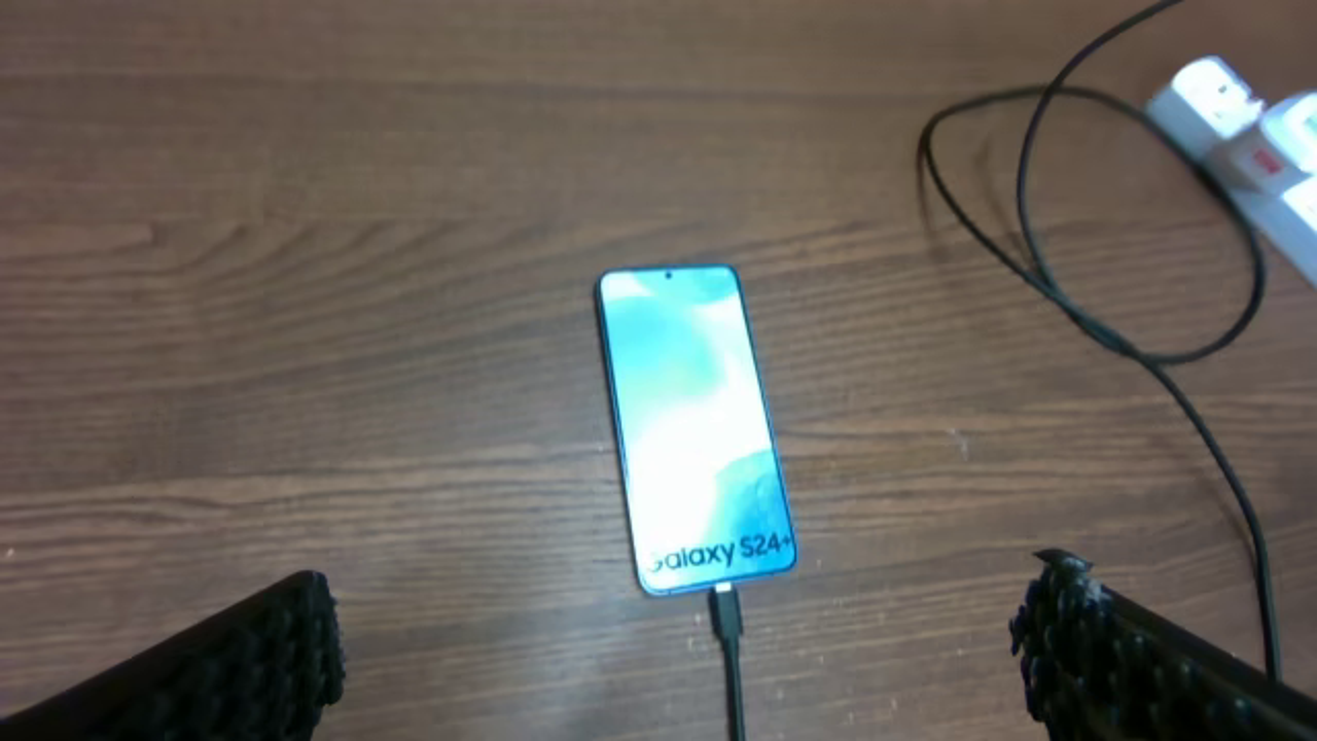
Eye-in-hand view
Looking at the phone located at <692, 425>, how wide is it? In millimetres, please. 74 mm
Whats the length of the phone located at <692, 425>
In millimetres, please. 156 mm
